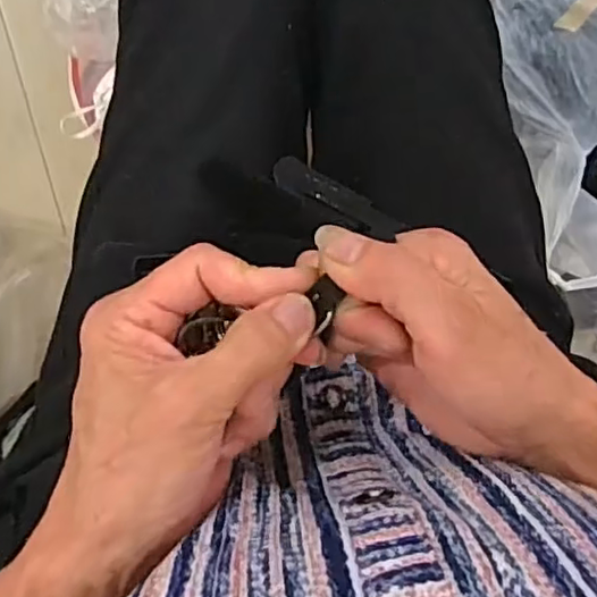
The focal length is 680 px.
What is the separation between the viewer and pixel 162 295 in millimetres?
247

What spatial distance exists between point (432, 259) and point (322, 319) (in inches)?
1.75

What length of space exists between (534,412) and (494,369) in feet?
0.073

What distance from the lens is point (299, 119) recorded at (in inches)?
14.48

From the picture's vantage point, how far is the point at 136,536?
23.8cm

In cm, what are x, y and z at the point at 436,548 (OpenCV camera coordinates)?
(4.1, 7.0, 21.5)

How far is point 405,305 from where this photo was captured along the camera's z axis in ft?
0.761

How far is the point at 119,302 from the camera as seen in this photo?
24.7cm

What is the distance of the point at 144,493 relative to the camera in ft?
0.761

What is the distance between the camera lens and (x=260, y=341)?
229mm

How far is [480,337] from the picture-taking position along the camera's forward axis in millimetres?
230

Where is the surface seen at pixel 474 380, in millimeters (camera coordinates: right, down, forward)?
(59, 25, 232)

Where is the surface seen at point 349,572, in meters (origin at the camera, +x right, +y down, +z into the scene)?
(0.015, 0.075, 0.213)

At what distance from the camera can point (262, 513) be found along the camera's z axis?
25.0cm

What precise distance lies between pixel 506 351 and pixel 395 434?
8.5 cm

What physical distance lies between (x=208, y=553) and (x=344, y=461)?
77 mm

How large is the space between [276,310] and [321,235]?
0.030m
